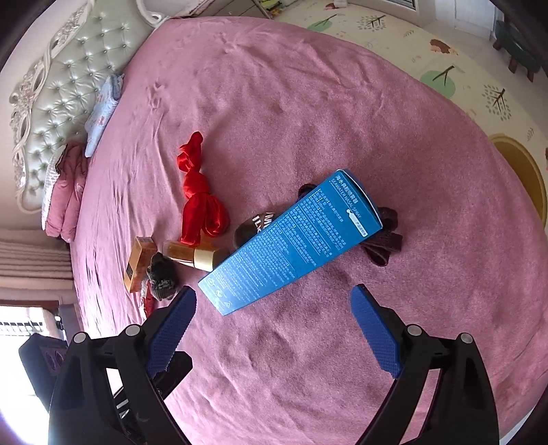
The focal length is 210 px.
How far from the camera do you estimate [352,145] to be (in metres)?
0.192

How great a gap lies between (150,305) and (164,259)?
0.408 ft

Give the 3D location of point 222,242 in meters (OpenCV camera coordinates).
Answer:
(-0.064, 0.016, 0.263)

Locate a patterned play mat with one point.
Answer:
[445, 62]

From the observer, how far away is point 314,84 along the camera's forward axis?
0.218m

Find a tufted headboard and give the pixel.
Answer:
(68, 95)

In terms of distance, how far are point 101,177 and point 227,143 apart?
2.586 ft

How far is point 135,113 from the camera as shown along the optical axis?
519 mm

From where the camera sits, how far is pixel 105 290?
0.536m

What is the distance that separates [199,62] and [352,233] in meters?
0.503

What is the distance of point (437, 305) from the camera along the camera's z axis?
0.451 feet

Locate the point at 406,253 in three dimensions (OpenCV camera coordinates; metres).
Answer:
(0.120, 0.020, 0.160)

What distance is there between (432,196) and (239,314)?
0.249 meters

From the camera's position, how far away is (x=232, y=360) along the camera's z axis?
9.61 inches

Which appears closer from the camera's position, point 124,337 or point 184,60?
point 124,337

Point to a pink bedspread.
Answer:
[308,102]

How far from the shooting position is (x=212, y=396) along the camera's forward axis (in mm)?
263

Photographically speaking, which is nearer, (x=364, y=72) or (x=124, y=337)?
(x=124, y=337)

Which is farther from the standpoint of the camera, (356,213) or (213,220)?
(213,220)

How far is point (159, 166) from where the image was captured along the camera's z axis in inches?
14.14
